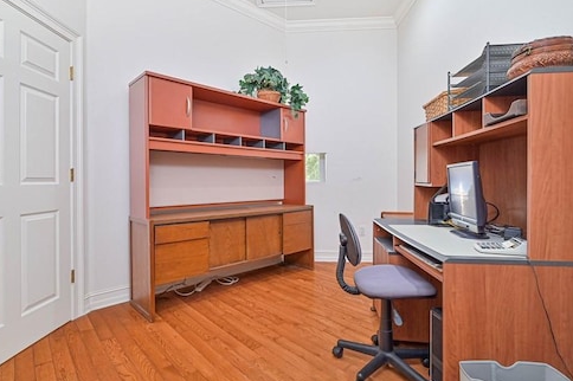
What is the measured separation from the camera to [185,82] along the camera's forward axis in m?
2.53

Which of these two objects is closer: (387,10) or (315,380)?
(315,380)

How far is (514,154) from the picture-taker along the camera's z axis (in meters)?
1.92

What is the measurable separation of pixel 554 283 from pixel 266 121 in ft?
9.63

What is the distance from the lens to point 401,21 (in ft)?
12.3

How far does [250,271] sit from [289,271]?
468mm

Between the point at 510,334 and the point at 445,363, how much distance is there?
0.28 meters

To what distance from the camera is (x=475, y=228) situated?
1.74 meters

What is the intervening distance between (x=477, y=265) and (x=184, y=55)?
10.1 ft

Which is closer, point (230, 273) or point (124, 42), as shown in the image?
point (124, 42)

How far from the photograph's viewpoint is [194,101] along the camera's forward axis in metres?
3.00

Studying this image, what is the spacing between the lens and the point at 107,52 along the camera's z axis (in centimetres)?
249

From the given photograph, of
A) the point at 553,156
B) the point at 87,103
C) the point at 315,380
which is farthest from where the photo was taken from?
the point at 87,103

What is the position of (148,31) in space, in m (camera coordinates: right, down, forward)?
(-1.33, -1.52, 2.75)

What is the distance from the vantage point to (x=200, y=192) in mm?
3123

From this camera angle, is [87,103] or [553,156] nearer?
[553,156]

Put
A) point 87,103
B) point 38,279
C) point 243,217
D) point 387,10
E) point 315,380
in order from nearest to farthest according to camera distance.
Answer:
point 315,380 < point 38,279 < point 87,103 < point 243,217 < point 387,10

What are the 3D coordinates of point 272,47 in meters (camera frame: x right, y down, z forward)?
(-0.19, -1.85, 3.85)

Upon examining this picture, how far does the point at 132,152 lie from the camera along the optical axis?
252 centimetres

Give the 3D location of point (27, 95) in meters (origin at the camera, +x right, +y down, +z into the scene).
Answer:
(-1.74, -0.64, 1.88)

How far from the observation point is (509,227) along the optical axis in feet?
6.14

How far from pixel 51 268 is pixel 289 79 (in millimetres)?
3295

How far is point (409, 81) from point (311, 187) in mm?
1727
